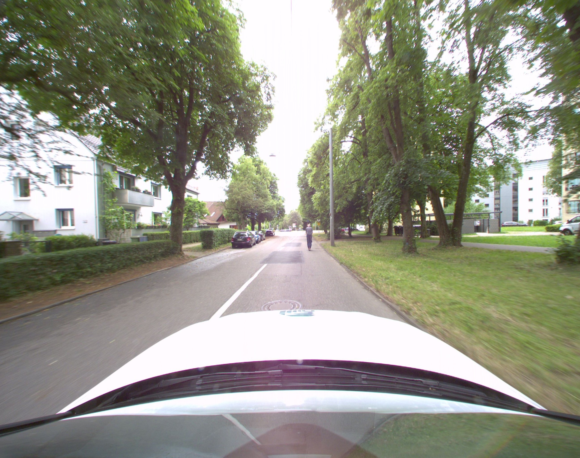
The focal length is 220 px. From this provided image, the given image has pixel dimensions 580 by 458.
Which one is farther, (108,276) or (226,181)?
(226,181)

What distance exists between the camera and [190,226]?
30.6 metres

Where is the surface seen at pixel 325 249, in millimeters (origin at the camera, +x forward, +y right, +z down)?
(15411, 2254, 1532)

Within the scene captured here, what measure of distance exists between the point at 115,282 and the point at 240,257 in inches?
246

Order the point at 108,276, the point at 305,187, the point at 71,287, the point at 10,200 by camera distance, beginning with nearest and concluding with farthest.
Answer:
1. the point at 71,287
2. the point at 108,276
3. the point at 10,200
4. the point at 305,187

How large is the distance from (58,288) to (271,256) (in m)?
8.21

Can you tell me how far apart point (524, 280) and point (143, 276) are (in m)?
11.3

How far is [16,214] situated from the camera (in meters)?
14.6

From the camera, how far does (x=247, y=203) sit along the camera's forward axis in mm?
30948

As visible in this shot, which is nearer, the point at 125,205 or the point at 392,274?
the point at 392,274

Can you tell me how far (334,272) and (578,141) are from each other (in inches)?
279

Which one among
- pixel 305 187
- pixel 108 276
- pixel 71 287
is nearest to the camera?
pixel 71 287

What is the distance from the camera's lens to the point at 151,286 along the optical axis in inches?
243

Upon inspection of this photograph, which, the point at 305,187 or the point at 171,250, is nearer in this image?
the point at 171,250

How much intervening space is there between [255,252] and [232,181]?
6216mm

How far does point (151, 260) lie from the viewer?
31.4ft

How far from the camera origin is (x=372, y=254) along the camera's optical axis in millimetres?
11181

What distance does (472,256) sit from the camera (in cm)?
972

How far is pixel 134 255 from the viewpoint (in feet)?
28.6

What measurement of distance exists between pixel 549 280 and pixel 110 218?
21513 mm

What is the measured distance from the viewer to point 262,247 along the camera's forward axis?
19561mm

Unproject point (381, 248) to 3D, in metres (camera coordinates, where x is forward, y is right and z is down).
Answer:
(14.30, 5.78, 1.37)

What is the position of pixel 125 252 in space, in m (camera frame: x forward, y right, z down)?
(8.20, -6.38, 0.93)
